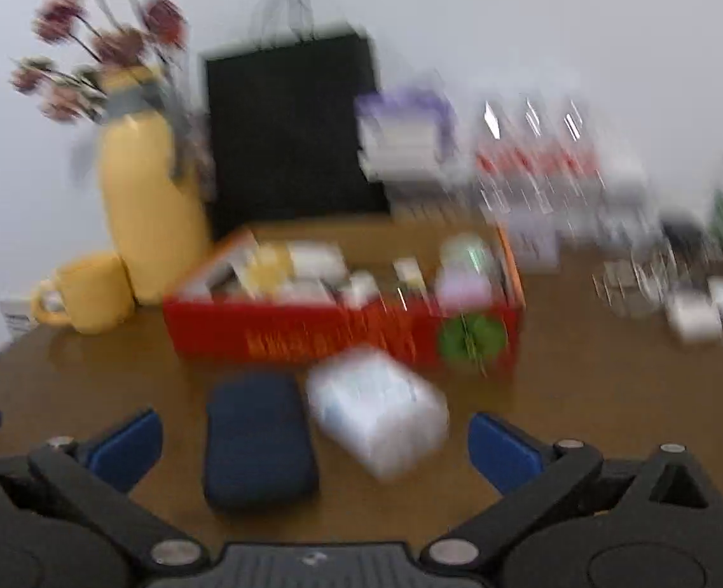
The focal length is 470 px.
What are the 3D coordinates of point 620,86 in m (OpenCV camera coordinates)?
(0.382, -0.298, 0.565)

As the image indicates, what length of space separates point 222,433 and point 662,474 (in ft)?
0.927

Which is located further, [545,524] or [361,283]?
[361,283]

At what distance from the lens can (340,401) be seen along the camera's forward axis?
0.300 meters

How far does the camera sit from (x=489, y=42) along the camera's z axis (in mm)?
590

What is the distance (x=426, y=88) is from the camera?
64.2 centimetres

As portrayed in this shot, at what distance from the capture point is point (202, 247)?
1.979ft

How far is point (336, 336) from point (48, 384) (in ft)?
1.045

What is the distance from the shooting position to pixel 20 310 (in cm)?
108.6

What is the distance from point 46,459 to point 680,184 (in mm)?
790

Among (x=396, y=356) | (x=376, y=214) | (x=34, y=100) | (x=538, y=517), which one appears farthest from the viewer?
(x=34, y=100)

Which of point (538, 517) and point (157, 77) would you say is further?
point (157, 77)

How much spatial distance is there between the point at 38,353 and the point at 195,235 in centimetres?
25.7

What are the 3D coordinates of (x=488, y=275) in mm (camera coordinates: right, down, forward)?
(131, -19, 475)

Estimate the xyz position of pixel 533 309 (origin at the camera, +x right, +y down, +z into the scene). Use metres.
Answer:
(0.182, 0.016, 0.476)

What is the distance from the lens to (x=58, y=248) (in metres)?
0.959

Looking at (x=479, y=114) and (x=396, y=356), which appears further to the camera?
(x=479, y=114)

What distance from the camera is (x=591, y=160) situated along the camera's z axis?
0.583 m

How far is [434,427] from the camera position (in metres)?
0.298

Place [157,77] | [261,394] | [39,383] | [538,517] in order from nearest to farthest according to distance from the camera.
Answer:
[538,517], [261,394], [39,383], [157,77]

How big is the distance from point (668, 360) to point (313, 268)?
38.7cm

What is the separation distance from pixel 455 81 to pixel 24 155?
95.7 cm

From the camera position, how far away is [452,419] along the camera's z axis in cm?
33.5
